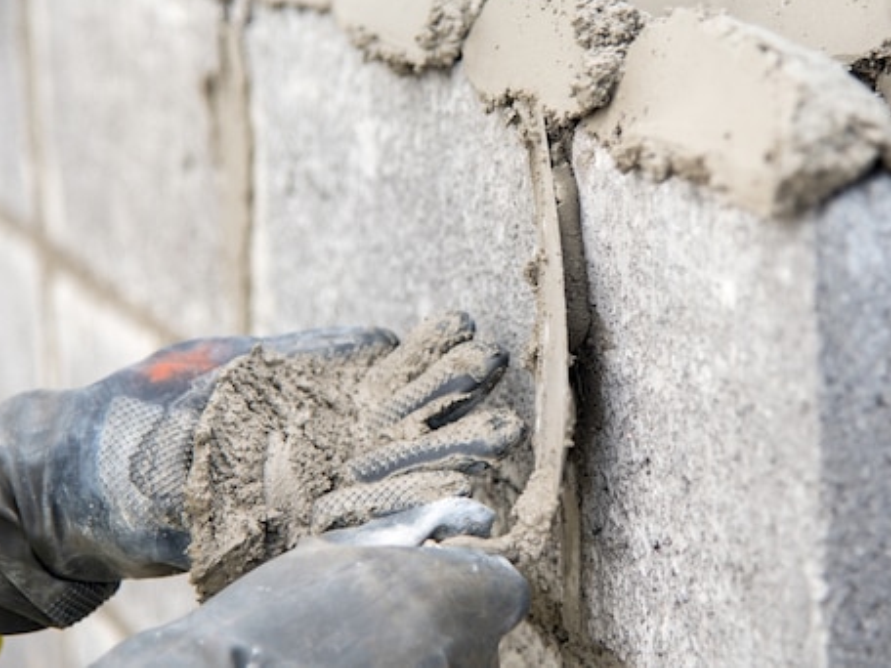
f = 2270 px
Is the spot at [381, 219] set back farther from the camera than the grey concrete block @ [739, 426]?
Yes.
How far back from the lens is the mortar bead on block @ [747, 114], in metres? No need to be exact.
0.84 metres or so.
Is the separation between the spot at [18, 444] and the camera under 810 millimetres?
No.
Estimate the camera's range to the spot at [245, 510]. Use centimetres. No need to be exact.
Maybe 98 centimetres.
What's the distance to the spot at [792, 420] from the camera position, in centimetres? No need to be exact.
Close to 84 centimetres.
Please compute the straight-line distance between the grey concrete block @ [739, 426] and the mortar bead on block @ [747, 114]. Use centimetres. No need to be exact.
My estimate is 12 centimetres.
